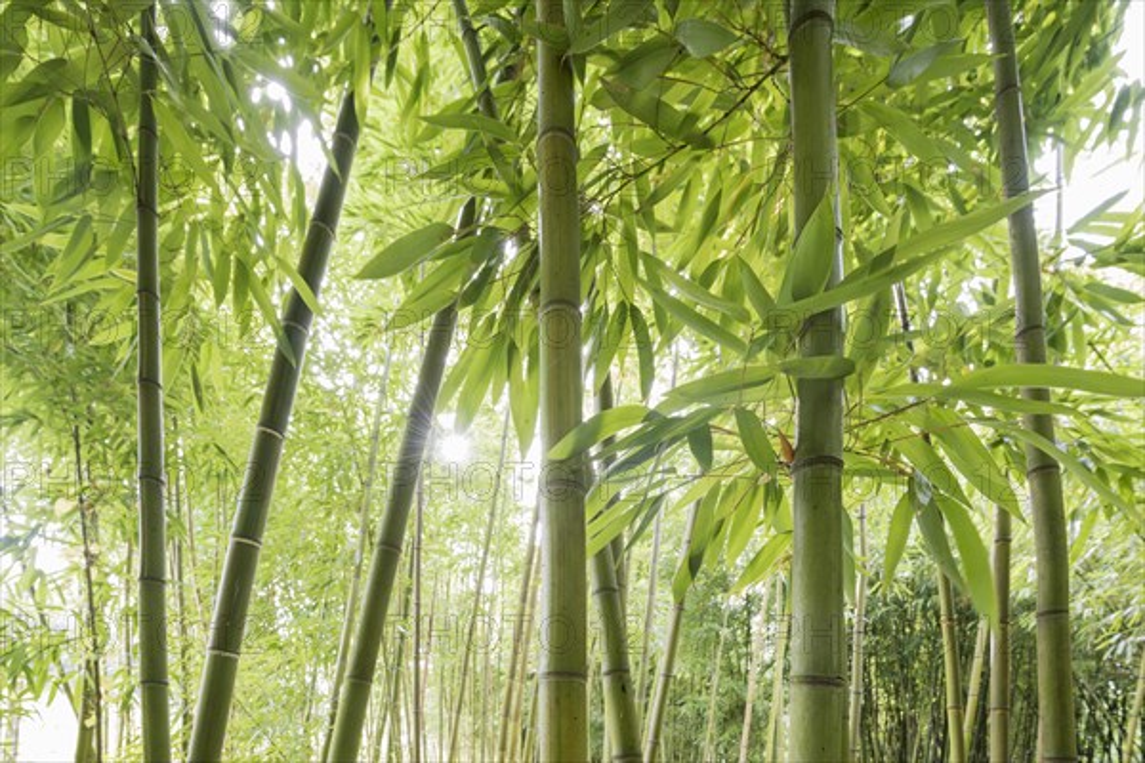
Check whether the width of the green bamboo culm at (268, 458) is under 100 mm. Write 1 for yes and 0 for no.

1

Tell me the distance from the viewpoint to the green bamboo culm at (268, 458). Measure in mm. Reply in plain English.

The green bamboo culm at (268, 458) sits 3325 mm from the camera.

